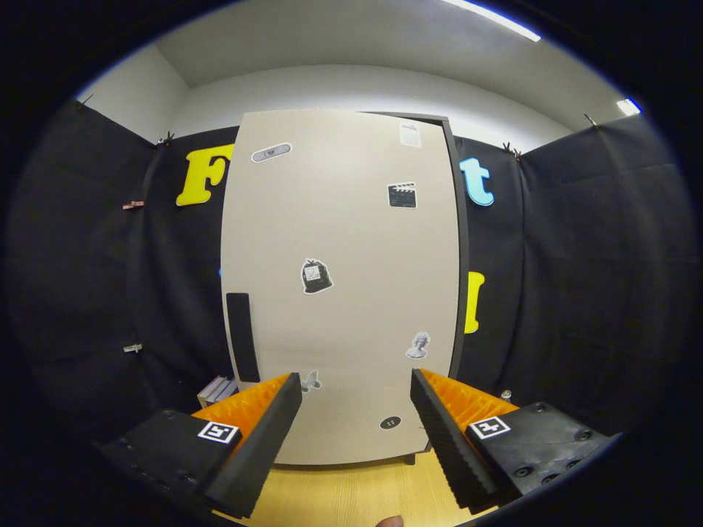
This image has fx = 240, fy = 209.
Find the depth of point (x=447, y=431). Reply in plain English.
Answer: The camera sees point (x=447, y=431) at a depth of 70mm.
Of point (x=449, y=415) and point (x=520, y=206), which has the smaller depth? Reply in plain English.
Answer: Point (x=449, y=415) and point (x=520, y=206) differ in depth, and the closer of them is point (x=449, y=415).
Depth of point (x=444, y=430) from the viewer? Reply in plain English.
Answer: In camera coordinates, point (x=444, y=430) has a depth of 73mm.
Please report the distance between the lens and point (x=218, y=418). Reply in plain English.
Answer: The picture puts point (x=218, y=418) at a depth of 72mm.
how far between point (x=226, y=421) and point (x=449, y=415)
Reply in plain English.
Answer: The direct distance between point (x=226, y=421) and point (x=449, y=415) works out to 100mm.
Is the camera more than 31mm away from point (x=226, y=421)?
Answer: Yes
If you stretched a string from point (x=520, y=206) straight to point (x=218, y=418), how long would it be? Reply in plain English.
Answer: The distance from point (x=520, y=206) to point (x=218, y=418) is 1200mm.
